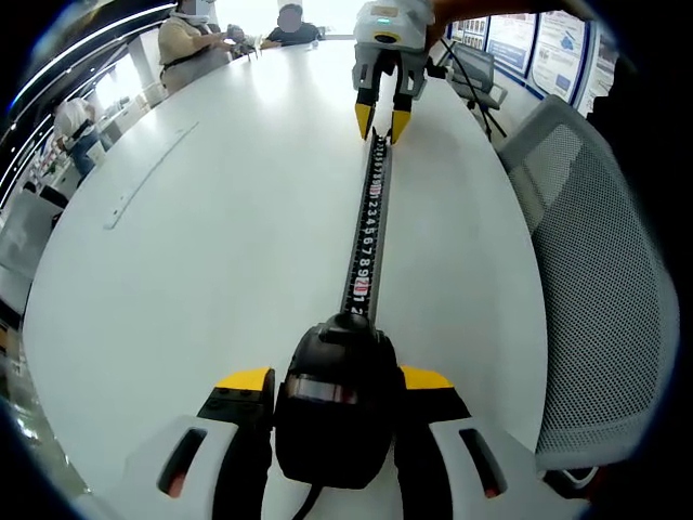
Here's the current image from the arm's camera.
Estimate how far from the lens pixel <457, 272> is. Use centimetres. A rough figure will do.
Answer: About 18 centimetres.
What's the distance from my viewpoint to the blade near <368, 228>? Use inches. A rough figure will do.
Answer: About 8 inches.
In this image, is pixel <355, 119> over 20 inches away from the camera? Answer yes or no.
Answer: No.
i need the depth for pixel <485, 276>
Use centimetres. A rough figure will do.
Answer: About 18 centimetres.
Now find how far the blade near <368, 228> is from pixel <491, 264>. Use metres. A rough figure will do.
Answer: About 0.12 metres.
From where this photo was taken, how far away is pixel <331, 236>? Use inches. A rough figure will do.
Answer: About 8 inches.
